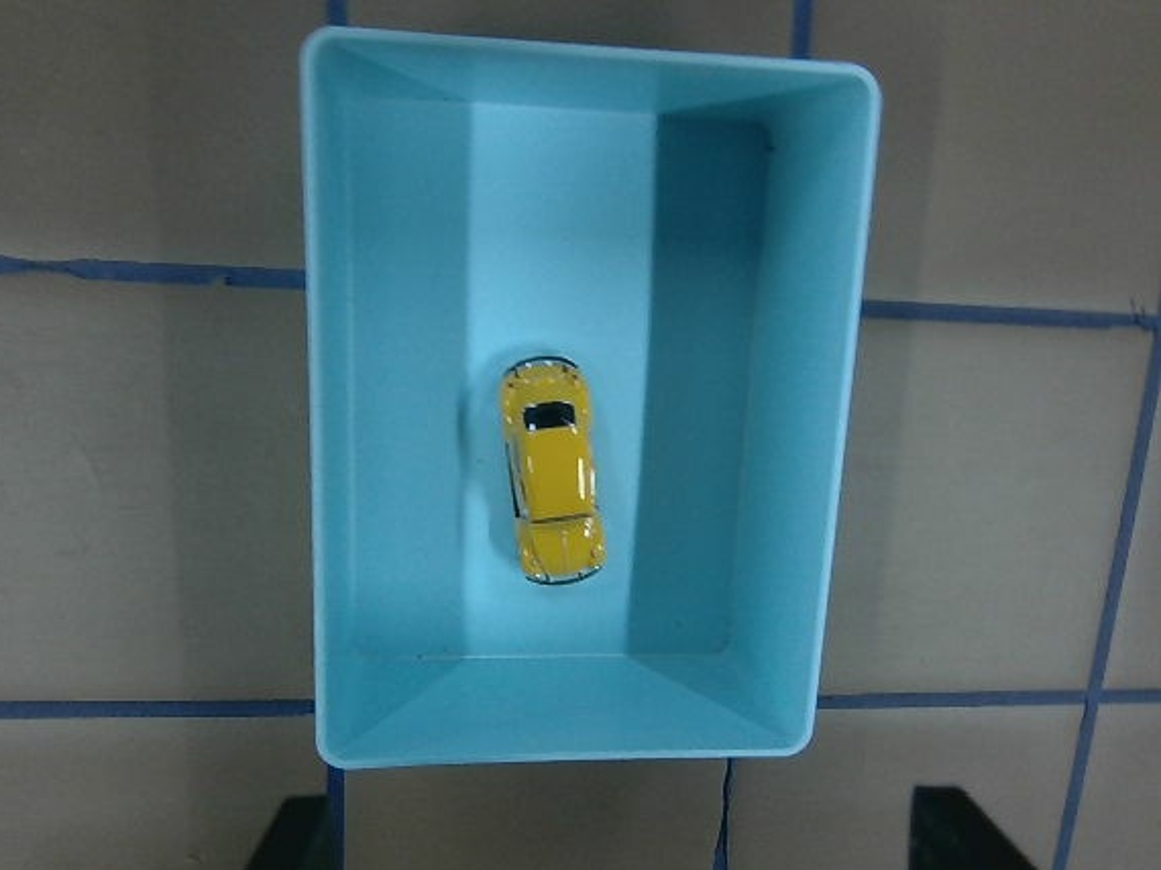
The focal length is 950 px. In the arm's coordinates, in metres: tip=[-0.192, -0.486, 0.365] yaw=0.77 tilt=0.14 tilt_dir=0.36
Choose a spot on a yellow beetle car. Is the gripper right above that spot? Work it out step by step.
Yellow beetle car: at (544, 390)
Going straight down, the gripper lands at: (481, 468)
Error right in the image ≈ 0.033 m
Error up in the image ≈ 0.044 m
Image right, in the arm's axes = (cos(yaw), sin(yaw)) = (cos(0.77), sin(0.77)) = (0.718, 0.696)
Image up, in the arm's axes = (-sin(yaw), cos(yaw)) = (-0.696, 0.718)
Move = error right × image right + error up × image up = 0.033 × (0.718, 0.696) + 0.044 × (-0.696, 0.718) = (-0.007, 0.055) m
New position = tip + move = (-0.192, -0.486) + (-0.007, 0.055) = (-0.199, -0.431) m
Distance to move = √((-0.007)² + 0.055²) = 0.055 m
Lined up (within 0.02 m)? 0.055 ≥ 0.02, so no
